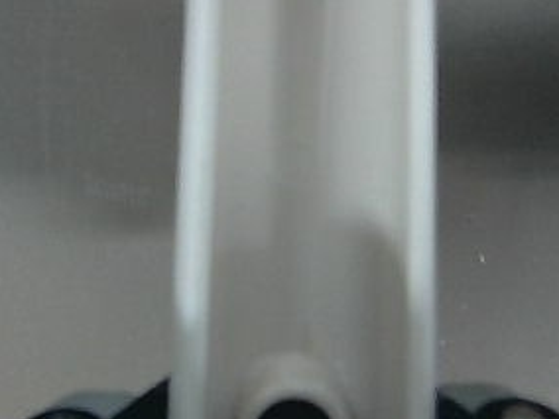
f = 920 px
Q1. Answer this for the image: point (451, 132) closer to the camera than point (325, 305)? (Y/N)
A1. N

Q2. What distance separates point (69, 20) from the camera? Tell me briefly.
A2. About 197 mm.

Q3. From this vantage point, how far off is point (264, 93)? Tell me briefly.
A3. Approximately 166 mm.

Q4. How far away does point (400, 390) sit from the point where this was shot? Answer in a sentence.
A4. Its depth is about 131 mm.

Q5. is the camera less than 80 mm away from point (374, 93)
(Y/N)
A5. N

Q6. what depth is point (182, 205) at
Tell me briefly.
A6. About 146 mm from the camera.

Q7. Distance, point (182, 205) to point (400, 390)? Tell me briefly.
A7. Roughly 43 mm in a straight line.

